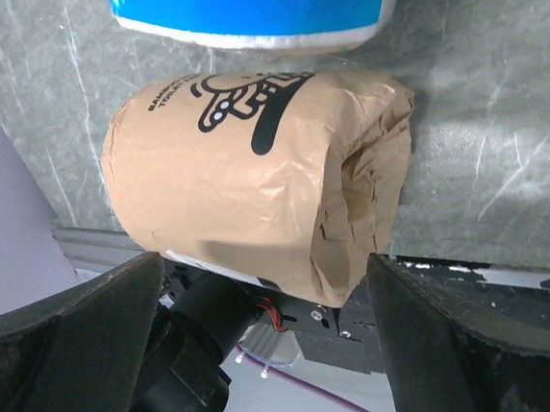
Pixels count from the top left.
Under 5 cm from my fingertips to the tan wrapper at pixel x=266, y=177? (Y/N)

Y

